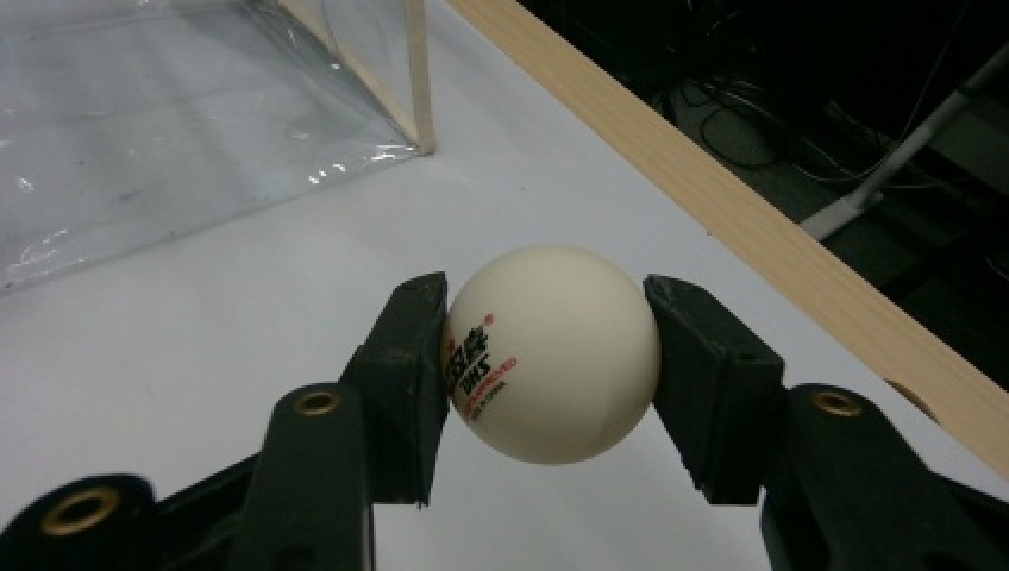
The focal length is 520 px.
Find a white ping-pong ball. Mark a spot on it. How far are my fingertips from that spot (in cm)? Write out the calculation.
Where the fingertips would meet: pixel (544, 315), depth ≈ 11.2 cm
White ping-pong ball: pixel (550, 331), depth ≈ 7.9 cm
Ahead = object depth − fingertip depth = 7.9 − 11.2 = -3.3 cm
Right of the fingertips ≈ -0.2 cm
Down from the fingertips ≈ 0.1 cm
Straight-line distance = √(ahead² + right² + down²) = √((-3.3)² + (-0.2)² + 0.1²) = 3.3 cm
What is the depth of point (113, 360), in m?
0.211
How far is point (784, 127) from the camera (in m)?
1.578
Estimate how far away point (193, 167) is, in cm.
28.1
